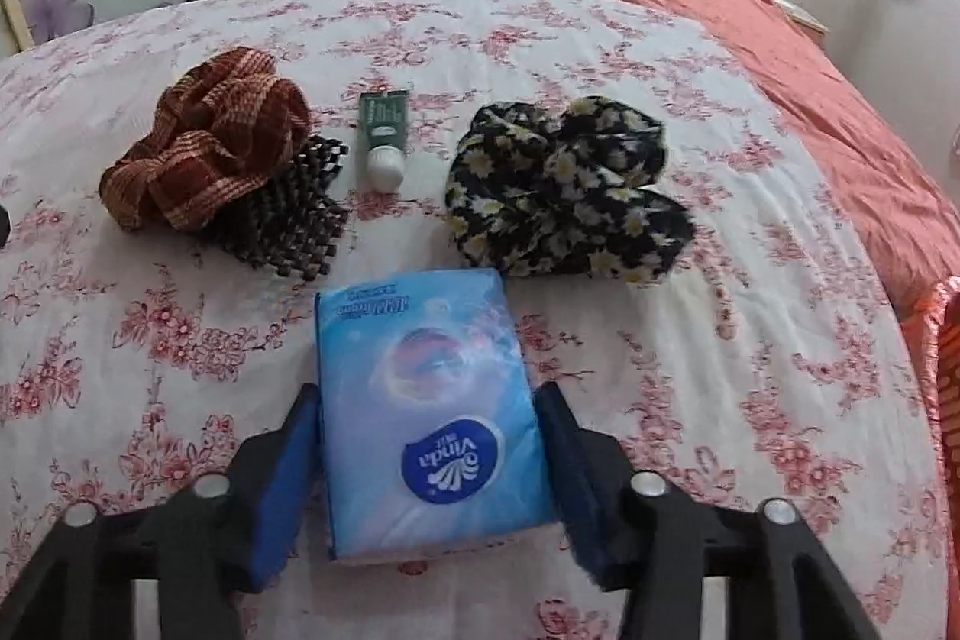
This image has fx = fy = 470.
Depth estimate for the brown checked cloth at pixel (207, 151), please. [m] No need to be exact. Roughly 0.14 meters.
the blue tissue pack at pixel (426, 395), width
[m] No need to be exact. 0.05 meters wide.
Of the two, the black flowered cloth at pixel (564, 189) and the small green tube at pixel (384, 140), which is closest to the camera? The black flowered cloth is closer to the camera.
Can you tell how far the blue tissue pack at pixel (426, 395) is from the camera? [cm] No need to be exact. Maybe 11 centimeters.
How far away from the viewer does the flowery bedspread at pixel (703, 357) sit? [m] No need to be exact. It's 0.13 meters away.
